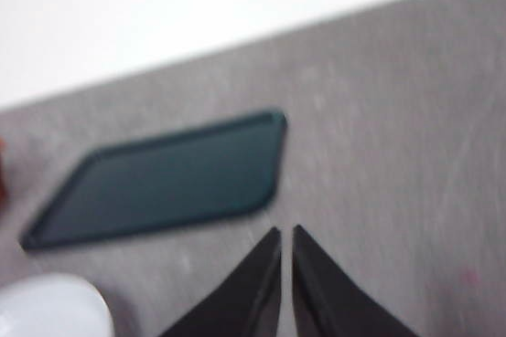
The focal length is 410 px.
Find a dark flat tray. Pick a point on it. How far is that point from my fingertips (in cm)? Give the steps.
Where the fingertips would meet: at (287, 240), depth: about 12.3 cm
Dark flat tray: at (163, 180), depth: about 42.5 cm
Forward = object depth - fingertip depth = 42.5 - 12.3 = 30.2 cm
Right of the fingertips: about -12.6 cm
Down from the fingertips: about 1.1 cm
Distance = sqrt(forward^2 + right^2 + down^2) = sqrt(30.2^2 + (-12.6)^2 + 1.1^2) = 32.7 cm
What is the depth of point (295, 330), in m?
0.25
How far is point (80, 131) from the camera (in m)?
0.61
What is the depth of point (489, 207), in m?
0.28
